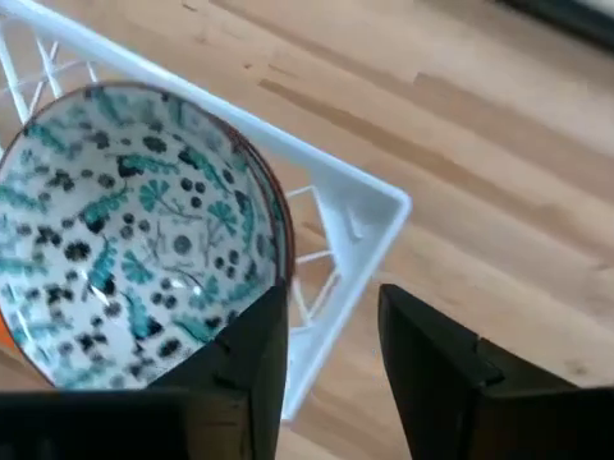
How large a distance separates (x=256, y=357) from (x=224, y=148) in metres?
0.100

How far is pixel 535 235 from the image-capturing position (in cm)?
34.4

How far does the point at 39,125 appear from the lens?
145 millimetres

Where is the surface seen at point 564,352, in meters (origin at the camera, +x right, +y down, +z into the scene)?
(0.216, 0.102, 0.349)

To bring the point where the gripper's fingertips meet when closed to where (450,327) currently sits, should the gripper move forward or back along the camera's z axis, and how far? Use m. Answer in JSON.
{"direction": "back", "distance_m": 0.029}

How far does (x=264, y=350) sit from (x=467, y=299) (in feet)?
1.059

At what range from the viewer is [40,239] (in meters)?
0.166

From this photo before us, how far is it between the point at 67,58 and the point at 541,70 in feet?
1.116

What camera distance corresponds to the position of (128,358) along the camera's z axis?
6.87 inches

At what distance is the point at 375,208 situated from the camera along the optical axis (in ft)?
0.680

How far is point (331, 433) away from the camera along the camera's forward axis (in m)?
0.382

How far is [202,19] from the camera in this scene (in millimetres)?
363

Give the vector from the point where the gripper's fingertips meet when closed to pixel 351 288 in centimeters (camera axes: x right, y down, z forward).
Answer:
(1.4, 1.0, 10.0)

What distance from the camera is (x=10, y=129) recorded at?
39.1cm

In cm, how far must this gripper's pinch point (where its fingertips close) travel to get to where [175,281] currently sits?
10.0

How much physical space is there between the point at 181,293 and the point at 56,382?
0.190 feet

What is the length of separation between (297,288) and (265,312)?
0.288 m

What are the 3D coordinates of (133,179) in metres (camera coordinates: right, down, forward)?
(-0.074, -0.021, 0.174)

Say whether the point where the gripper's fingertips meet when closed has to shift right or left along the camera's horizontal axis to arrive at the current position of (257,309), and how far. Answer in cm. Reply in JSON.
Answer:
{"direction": "left", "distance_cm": 1.8}

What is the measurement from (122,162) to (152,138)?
21 mm

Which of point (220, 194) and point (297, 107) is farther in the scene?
point (297, 107)

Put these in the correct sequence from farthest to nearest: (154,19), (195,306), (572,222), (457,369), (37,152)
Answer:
(154,19)
(572,222)
(195,306)
(37,152)
(457,369)

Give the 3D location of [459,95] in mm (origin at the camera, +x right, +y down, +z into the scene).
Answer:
(125, -110, 341)

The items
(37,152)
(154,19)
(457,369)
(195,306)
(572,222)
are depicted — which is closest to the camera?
(457,369)

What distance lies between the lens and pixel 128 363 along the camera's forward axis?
6.81 inches

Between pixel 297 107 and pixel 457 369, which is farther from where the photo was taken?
pixel 297 107
